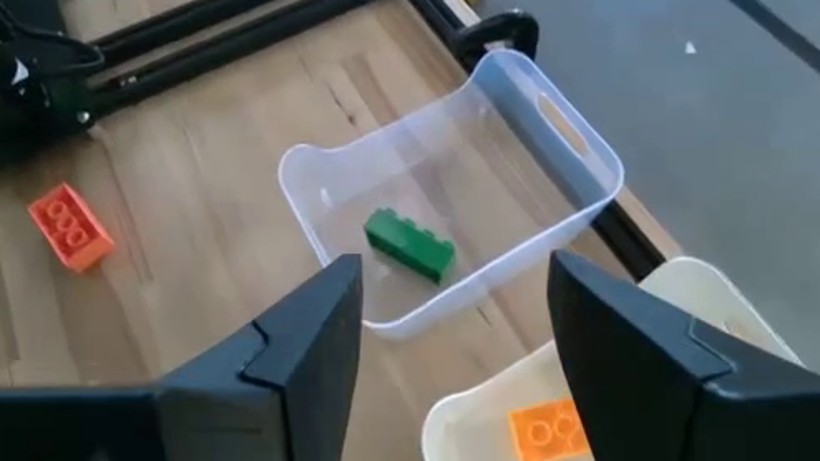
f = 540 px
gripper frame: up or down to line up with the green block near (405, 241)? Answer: down
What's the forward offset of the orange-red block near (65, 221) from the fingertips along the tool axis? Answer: 27.4 cm
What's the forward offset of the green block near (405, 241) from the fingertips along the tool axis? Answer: 23.9 cm
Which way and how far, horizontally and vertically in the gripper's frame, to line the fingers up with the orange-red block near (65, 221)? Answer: 27.3 cm to the left / 11.6 cm down
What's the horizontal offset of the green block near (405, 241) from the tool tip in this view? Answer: 1.4 cm to the left
